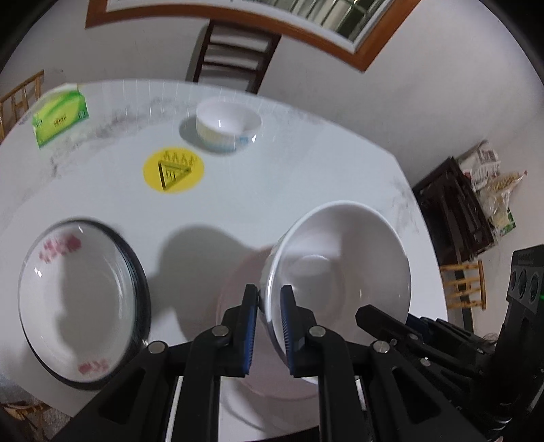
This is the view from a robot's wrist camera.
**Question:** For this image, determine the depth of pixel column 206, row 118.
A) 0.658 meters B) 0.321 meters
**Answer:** B)

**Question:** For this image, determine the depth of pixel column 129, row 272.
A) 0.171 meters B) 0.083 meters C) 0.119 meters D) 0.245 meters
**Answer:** A)

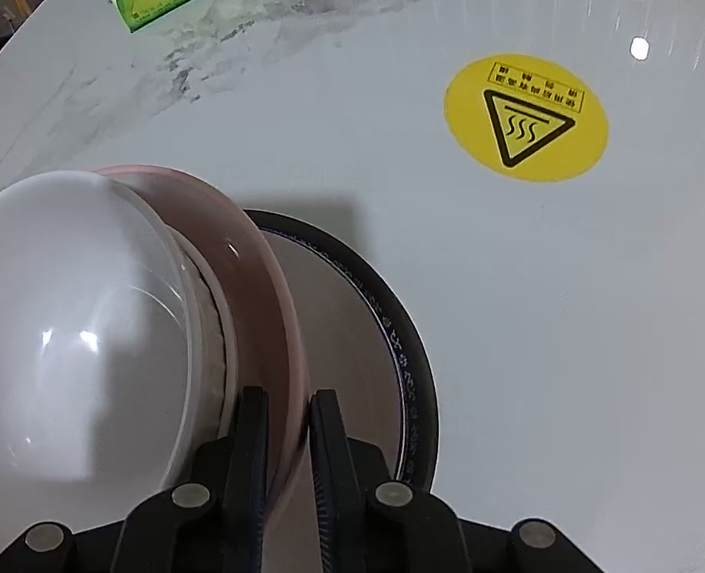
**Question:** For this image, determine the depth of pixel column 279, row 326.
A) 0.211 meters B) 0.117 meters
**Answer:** B)

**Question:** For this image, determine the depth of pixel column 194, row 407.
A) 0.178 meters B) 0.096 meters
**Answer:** B)

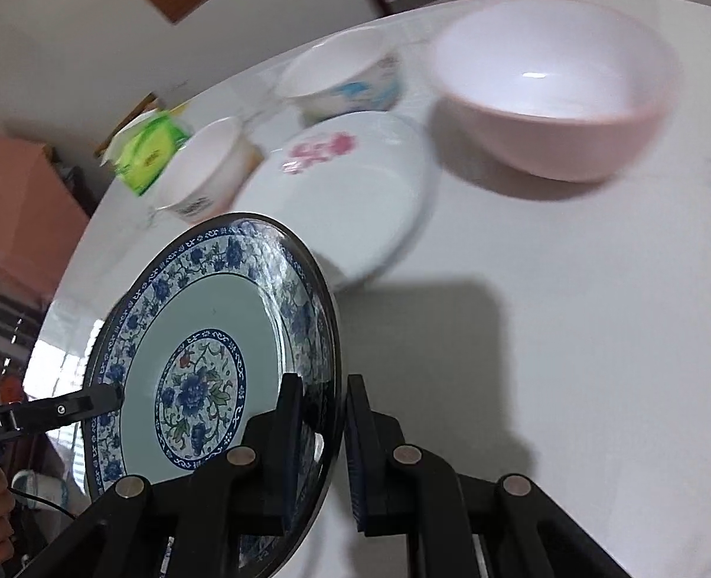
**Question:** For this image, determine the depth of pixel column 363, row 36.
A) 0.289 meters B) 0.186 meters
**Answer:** A)

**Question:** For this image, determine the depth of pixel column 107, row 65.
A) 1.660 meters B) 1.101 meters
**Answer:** B)

